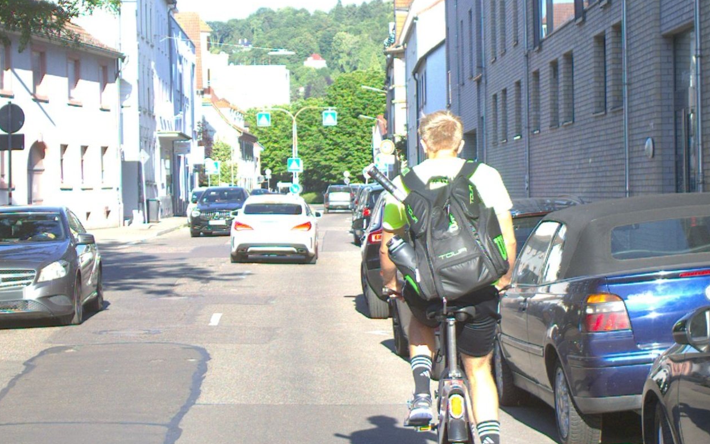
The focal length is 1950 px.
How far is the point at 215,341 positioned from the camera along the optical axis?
66.2 ft

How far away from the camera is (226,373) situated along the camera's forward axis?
651 inches

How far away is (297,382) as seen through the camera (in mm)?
15692

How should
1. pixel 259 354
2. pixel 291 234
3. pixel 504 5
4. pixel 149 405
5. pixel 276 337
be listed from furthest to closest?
pixel 504 5 → pixel 291 234 → pixel 276 337 → pixel 259 354 → pixel 149 405

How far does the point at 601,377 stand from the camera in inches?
431

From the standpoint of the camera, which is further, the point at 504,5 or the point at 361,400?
the point at 504,5

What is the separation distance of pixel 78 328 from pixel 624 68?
11.3m

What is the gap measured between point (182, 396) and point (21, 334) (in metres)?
7.00

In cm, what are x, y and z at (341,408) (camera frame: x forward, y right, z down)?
(1395, -10, 133)

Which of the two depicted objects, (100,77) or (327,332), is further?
(100,77)

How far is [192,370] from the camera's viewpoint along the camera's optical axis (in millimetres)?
16638

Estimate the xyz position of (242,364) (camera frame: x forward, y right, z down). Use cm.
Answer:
(1744, -101, 126)

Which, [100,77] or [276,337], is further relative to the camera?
[100,77]

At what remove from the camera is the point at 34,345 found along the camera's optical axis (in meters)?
19.6

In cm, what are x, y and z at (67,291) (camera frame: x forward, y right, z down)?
(2254, -333, 80)

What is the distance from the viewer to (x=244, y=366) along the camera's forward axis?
17.2 meters

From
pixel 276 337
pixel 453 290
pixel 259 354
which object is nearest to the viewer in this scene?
pixel 453 290

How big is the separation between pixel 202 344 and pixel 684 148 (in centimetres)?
900

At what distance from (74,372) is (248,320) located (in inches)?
261

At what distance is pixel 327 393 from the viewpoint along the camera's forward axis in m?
15.0

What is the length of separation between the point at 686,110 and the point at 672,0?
4.74 ft

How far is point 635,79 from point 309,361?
13.2 metres

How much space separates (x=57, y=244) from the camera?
22.8 metres
